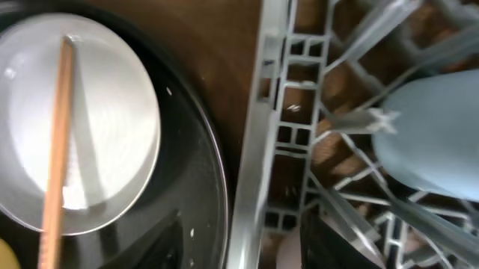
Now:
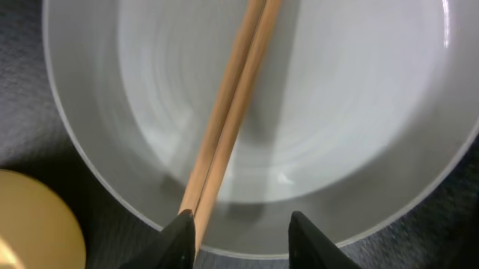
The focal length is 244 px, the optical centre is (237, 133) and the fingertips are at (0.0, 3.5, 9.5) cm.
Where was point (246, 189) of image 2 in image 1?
[94, 196]
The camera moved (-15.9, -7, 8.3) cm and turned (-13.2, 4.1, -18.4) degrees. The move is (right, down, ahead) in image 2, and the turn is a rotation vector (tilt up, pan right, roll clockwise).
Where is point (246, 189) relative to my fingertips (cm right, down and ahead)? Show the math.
Match in image 1: (94, 196)
Lens distortion: small
Without the rotation = (94, 196) rotated by (13.2, -4.1, 18.4) degrees = (67, 89)
Parallax in x = 67 - 246 = -179 px
Pixels from centre = 67 - 237 = -170 px
Depth = (focal length × move right - pixels from centre × move ahead) / parallax = (244 × (-15.9) - (-170) × 8.3) / (-179) = (-3879.6 - (-1411)) / (-179) = -2468.6 / (-179) = 13.8 cm
Right of the camera = (x - centre x) × depth / focal length = (246 - 237) × 13.8 / 244 = 0.5 cm
Down from the camera = (y - centre y) × depth / focal length = (189 - 133) × 13.8 / 244 = 3.2 cm
Offset = (right, down, depth) - fingertips = (0.5, 3.2, 13.8) - (0.0, 3.5, 9.5) = (0.5, -0.3, 4.3) cm
Between the fingers? no
